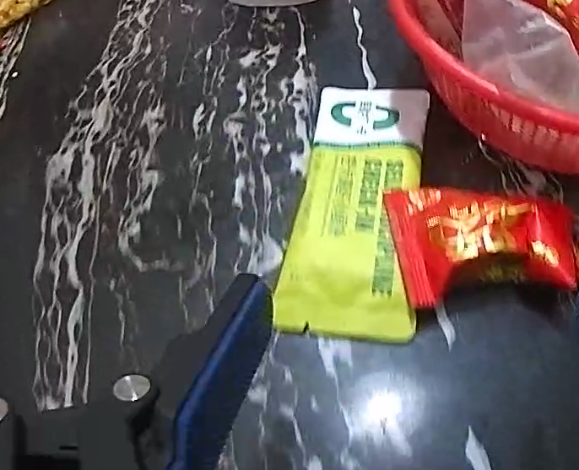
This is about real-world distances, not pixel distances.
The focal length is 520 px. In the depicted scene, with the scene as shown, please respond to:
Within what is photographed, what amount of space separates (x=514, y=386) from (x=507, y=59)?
0.121m

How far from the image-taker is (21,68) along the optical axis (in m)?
0.306

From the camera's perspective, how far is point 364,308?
0.188m

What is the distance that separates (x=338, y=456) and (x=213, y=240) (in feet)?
0.331

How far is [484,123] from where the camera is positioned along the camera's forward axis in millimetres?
197

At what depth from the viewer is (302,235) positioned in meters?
0.203

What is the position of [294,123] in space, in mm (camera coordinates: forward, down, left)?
(249, -54, -2)

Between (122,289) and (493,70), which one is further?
(122,289)

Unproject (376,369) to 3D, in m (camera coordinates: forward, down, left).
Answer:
(0.179, 0.048, -0.029)

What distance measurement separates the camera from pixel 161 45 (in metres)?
0.298

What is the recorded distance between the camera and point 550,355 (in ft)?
0.560

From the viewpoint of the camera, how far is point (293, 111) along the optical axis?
0.253 m

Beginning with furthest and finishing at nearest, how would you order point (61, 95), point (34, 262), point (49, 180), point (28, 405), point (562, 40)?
point (61, 95) → point (49, 180) → point (34, 262) → point (28, 405) → point (562, 40)

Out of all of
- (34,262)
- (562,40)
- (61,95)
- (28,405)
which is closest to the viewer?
(562,40)

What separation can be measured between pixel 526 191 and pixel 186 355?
0.175 meters

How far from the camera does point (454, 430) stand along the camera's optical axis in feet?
0.535

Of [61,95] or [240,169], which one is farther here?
[61,95]

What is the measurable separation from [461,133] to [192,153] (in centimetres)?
13.0

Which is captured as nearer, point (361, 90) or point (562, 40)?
point (562, 40)

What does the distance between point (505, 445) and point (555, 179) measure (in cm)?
12.4

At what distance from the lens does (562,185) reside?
8.27 inches

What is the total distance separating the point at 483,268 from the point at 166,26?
0.246m

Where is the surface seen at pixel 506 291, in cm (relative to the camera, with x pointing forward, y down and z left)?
(18.7, 2.4, -8.2)
